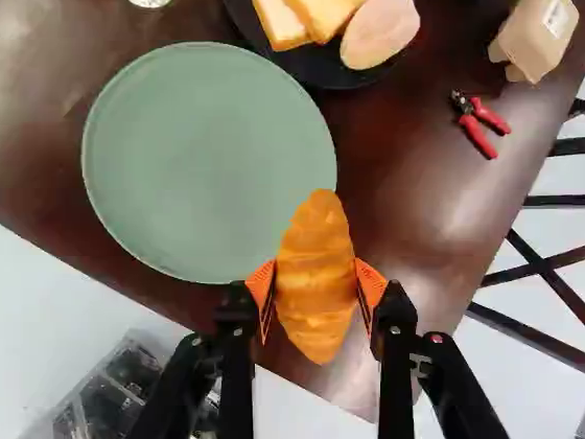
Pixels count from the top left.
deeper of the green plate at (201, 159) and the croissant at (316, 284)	the green plate
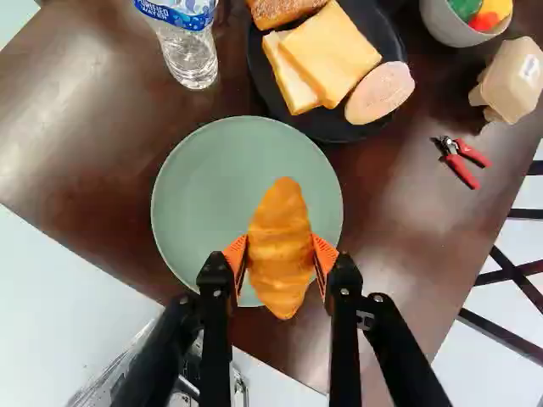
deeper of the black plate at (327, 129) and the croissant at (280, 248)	the black plate
